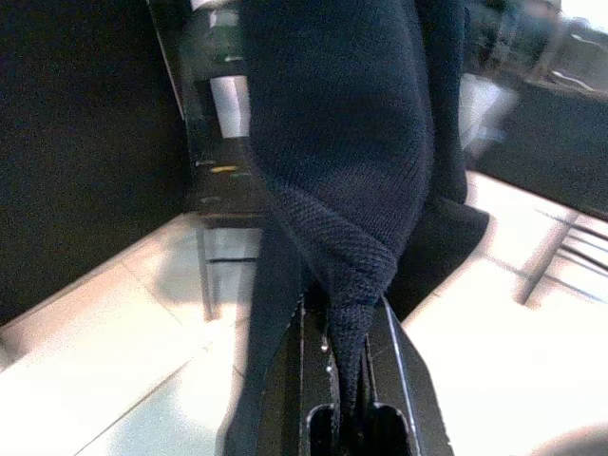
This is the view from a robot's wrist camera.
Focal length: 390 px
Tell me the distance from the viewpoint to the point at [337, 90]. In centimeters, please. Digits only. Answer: 9.3
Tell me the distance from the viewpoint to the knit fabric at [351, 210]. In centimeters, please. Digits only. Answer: 8.6
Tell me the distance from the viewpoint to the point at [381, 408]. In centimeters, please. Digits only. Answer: 6.4
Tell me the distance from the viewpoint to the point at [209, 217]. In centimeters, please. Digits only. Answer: 82.6
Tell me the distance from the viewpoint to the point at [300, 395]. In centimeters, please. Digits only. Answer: 6.4
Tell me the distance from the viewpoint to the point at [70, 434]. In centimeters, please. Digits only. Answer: 80.9
